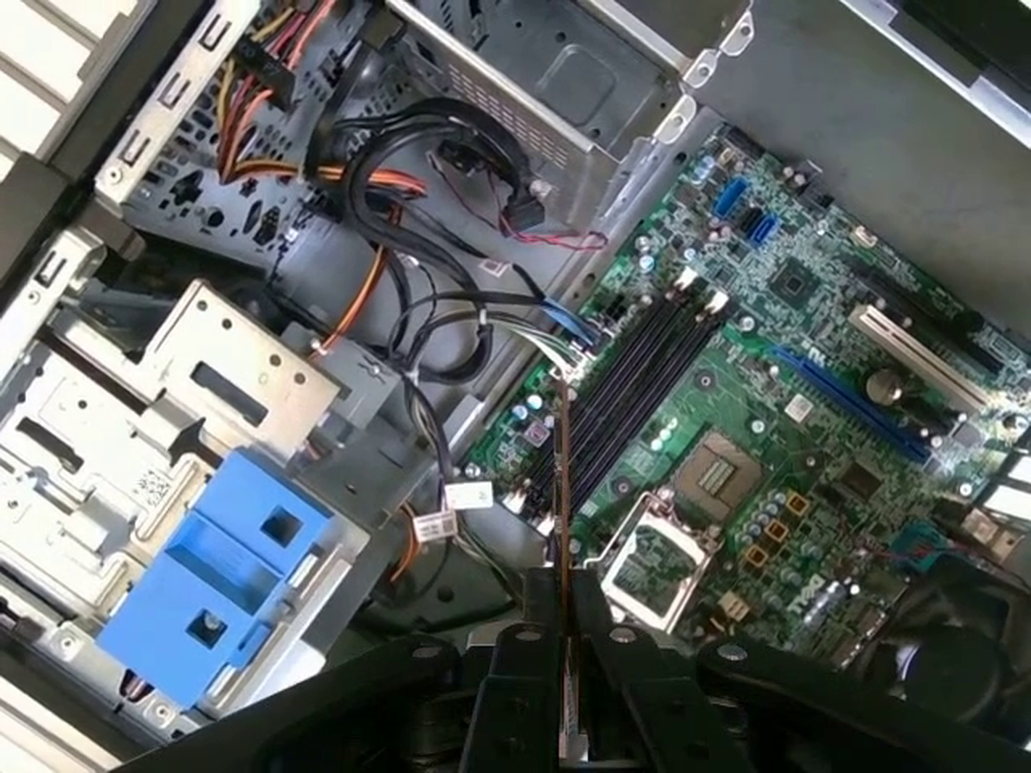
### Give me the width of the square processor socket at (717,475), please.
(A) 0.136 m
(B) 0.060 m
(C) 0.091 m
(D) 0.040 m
D

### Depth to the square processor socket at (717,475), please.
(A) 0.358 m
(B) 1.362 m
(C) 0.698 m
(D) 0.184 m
A

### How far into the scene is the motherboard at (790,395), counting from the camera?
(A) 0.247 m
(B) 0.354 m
B

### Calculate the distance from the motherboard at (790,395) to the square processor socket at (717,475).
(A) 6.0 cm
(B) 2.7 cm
A

